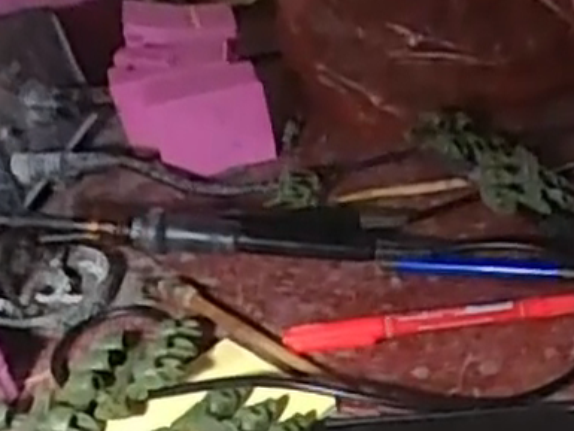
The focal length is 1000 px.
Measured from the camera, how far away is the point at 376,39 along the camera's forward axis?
0.61 metres

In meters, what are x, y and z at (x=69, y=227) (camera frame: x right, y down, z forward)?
(-0.107, 0.007, 0.517)

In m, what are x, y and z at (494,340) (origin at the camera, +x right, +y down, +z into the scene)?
(0.096, 0.058, 0.454)

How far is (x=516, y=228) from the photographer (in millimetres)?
519

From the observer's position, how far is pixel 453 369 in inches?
17.49

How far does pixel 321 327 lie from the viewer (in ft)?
1.54

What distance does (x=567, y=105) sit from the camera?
62.4 cm

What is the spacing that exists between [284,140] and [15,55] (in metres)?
0.16

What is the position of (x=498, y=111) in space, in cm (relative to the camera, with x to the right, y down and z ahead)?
(13.3, -6.6, 62.5)

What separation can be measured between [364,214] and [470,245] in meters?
0.07

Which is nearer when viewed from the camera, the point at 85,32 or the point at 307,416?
the point at 307,416

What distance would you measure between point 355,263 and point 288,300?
0.04m

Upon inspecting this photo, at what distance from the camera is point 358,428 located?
41.1 cm

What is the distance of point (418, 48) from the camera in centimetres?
59.3

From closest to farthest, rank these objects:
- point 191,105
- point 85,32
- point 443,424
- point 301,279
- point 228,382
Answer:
point 443,424, point 228,382, point 301,279, point 191,105, point 85,32

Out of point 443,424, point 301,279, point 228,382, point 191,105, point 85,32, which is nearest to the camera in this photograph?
point 443,424

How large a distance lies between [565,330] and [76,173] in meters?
0.30

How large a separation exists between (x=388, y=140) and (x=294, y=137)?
0.06m

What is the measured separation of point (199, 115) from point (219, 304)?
14.1 cm

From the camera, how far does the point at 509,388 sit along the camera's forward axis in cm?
42.7

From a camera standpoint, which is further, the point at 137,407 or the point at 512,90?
the point at 512,90

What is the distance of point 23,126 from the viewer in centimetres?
62.9

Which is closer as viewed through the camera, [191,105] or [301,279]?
[301,279]
